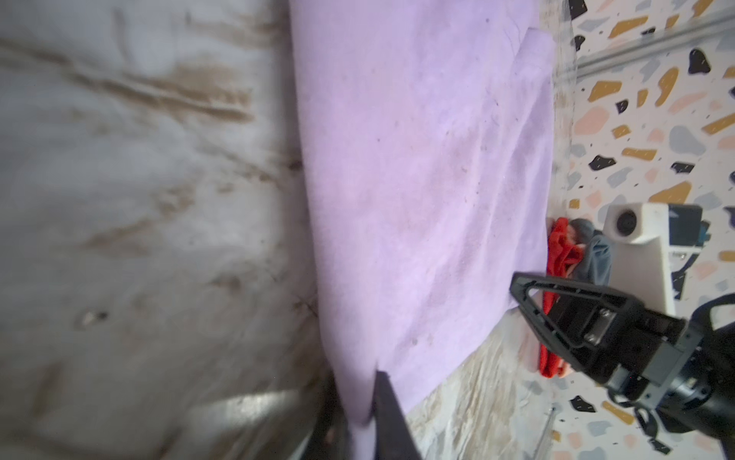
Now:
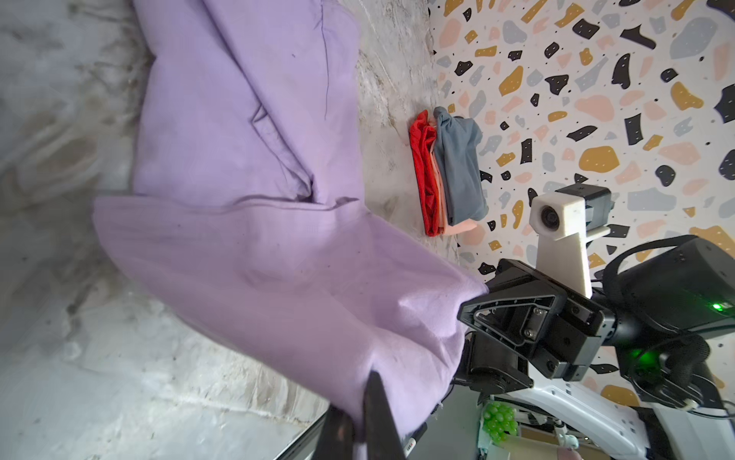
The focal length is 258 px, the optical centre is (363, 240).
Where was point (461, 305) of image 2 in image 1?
moved
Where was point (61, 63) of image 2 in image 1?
[279, 307]
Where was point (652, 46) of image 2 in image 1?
out of view
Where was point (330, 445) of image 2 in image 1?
on the gripper
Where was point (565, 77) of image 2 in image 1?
out of view
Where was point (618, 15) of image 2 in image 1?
out of view
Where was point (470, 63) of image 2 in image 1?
[612, 158]
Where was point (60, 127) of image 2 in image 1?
[251, 432]
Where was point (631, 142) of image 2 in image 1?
out of view
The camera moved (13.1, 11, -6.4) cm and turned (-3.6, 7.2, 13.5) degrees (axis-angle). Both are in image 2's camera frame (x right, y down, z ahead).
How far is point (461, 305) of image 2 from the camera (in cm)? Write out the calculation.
Same point in image 1: it moved, so can't triangulate
Depth by eye ≈ 21.6 cm
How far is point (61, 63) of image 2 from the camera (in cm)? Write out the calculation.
Same point in image 1: (279, 307)
Lens distortion: small, but non-square pixels can throw off triangulation
Depth by eye ≈ 13.9 cm
